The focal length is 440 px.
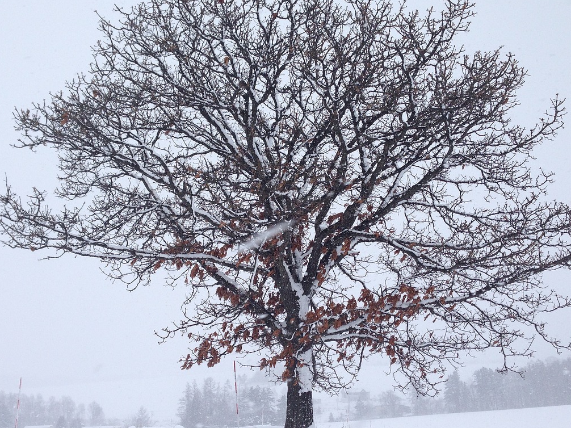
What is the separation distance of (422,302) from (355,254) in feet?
5.56

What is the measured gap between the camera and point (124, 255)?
23.2 ft

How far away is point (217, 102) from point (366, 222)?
132 inches

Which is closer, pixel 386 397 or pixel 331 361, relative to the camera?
pixel 331 361

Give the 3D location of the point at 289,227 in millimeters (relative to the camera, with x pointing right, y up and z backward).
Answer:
(54, -222, -6978)

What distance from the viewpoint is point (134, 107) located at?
7.59 m

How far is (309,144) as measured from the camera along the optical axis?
8.12 meters

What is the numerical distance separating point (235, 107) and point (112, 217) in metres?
2.85

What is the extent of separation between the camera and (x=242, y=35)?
7881 mm

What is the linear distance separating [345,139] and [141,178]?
151 inches

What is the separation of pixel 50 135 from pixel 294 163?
422 cm

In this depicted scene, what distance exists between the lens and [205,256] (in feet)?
23.3

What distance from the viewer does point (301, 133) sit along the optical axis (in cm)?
781

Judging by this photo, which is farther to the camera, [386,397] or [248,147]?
[386,397]

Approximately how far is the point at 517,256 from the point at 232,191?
4.85 metres

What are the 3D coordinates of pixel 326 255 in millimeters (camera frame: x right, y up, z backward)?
(740, -759, -8002)

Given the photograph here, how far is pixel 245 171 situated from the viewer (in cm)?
786

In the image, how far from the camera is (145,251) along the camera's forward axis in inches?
279

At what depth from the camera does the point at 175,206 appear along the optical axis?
25.2ft

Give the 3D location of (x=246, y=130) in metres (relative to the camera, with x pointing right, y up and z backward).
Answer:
(-0.65, 1.38, -7.31)

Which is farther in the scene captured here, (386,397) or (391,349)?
(386,397)
